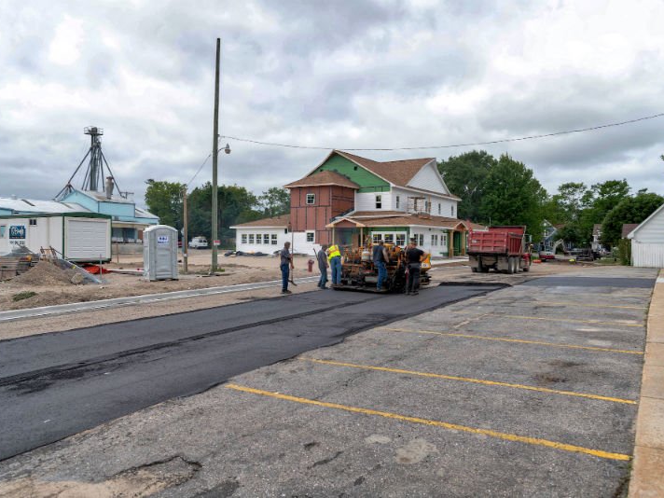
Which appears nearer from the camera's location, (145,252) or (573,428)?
(573,428)

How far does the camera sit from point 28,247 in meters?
25.9

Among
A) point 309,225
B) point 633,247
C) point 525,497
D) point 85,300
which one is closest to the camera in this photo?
point 525,497

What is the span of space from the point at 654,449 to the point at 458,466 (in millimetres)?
1715

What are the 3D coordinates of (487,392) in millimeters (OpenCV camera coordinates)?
(1830, 1686, 5958)

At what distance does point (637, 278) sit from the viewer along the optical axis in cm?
2308

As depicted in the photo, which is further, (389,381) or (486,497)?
(389,381)

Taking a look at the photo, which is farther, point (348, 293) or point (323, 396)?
point (348, 293)

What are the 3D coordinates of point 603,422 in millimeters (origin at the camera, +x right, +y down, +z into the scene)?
(2658, 1700, 4918)

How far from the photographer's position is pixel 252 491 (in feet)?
12.1

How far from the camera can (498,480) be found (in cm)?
376

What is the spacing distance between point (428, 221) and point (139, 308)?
1314 inches

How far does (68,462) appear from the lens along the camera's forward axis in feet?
14.0

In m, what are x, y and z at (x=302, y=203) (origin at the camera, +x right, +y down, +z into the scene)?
(-2.72, -4.20, 47.45)

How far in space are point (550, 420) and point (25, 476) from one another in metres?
4.66

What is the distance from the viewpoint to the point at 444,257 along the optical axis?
45676 millimetres

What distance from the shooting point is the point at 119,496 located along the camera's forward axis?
3.67 meters

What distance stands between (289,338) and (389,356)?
2296 mm

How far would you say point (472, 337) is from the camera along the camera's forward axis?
938 cm

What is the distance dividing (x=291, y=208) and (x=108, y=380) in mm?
43092

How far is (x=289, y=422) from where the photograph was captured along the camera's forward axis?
5047mm

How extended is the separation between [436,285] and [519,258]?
11744 millimetres

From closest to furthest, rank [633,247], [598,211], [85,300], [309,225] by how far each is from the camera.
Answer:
[85,300]
[633,247]
[309,225]
[598,211]
